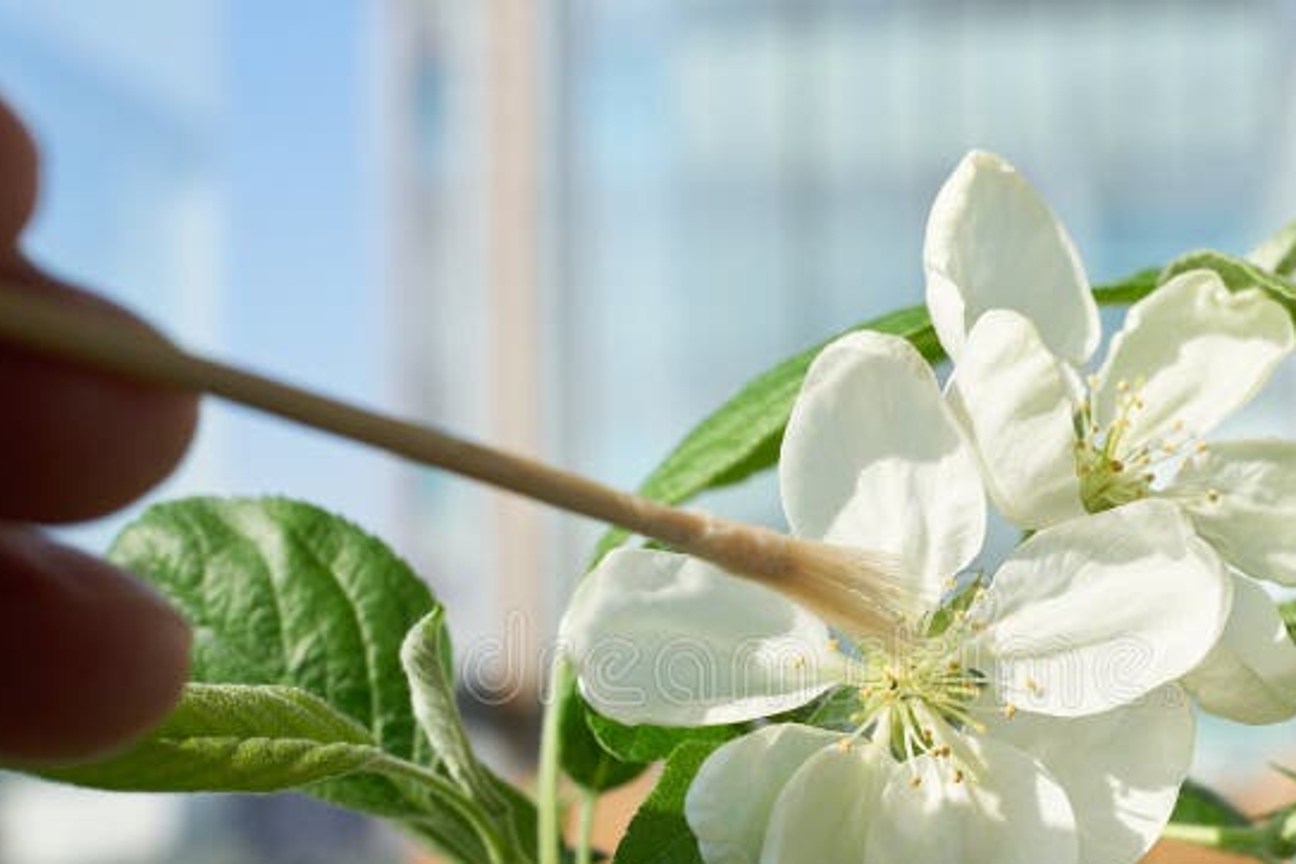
The flower petal at column 690, row 643 is approximately 12 mm in width.
The flower center at column 920, row 686 is approximately 14 mm in width.
The estimated length of the flower petal at column 690, row 643 is 21 mm.
The range from the camera to the wooden swab stick is 162 mm.
